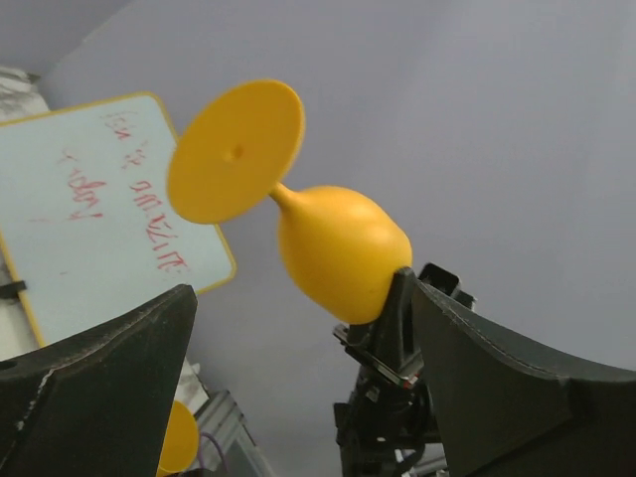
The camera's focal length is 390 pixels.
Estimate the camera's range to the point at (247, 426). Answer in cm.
84.4
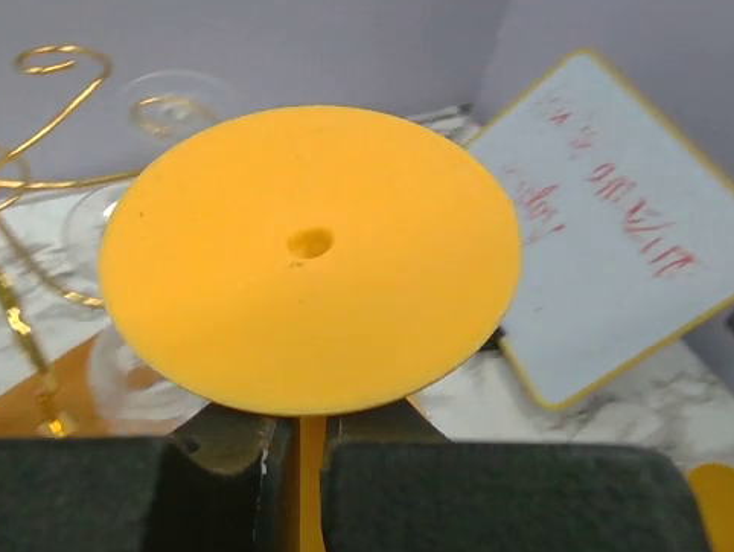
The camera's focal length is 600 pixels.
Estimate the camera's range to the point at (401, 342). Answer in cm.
9.1
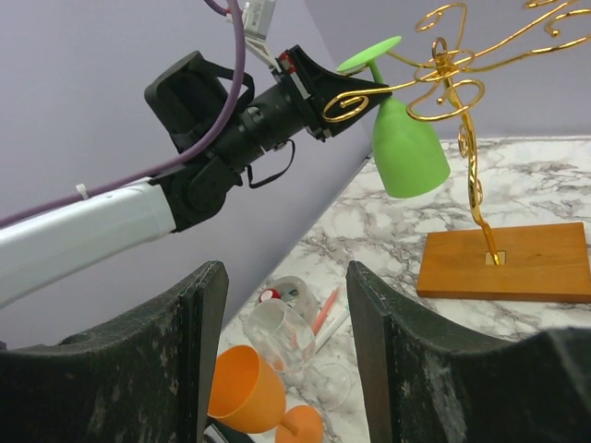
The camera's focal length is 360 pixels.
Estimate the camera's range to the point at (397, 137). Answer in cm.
41.8
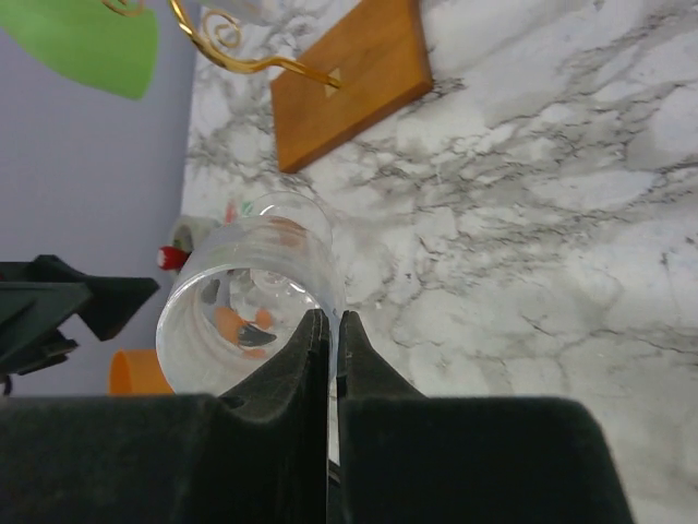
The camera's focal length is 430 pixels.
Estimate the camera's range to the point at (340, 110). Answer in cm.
43.7
